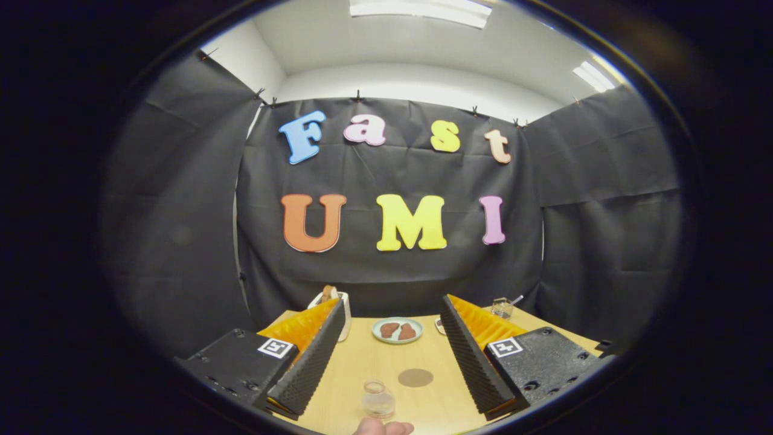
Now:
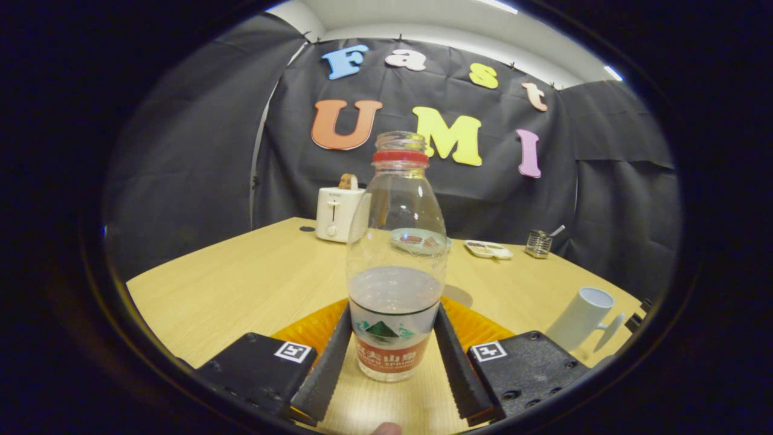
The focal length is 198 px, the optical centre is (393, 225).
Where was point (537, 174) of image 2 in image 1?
[502, 239]
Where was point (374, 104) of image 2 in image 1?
[338, 198]
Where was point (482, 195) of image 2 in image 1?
[449, 273]
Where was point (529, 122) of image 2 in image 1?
[493, 182]
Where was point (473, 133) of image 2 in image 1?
[437, 214]
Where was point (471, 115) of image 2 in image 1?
[434, 193]
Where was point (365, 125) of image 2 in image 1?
[333, 224]
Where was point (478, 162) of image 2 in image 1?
[443, 244]
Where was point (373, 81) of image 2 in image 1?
[334, 165]
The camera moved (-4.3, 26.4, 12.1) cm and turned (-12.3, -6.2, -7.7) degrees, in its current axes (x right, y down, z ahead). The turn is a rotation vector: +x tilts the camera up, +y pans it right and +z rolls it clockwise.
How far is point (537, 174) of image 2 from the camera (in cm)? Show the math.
Same point in image 1: (502, 239)
Lens distortion: too large to triangulate
Depth ≈ 79.0 cm
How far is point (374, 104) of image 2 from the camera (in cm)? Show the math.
Same point in image 1: (338, 198)
Lens distortion: too large to triangulate
Depth ≈ 72.4 cm
